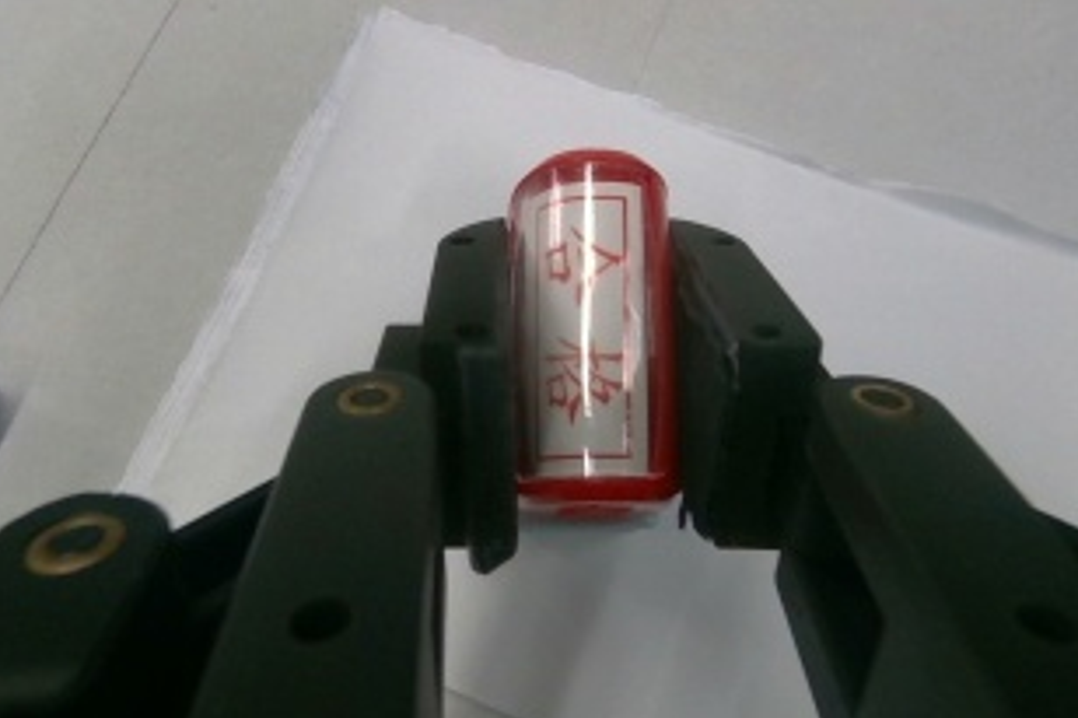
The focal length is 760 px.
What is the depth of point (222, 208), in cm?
14.1
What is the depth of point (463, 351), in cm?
8.4
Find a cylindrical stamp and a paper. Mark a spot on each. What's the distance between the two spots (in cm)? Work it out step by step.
Cylindrical stamp: pixel (589, 236), depth: about 10.3 cm
Paper: pixel (621, 642), depth: about 12.3 cm
Gap across the image: about 6.3 cm
Depth gap = 12.3 - 10.3 = 2.0 cm
Total distance = sqrt(gap across the image^2 + depth gap^2) = sqrt(6.3^2 + 2.0^2) = 6.6 cm
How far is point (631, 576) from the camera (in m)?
0.126
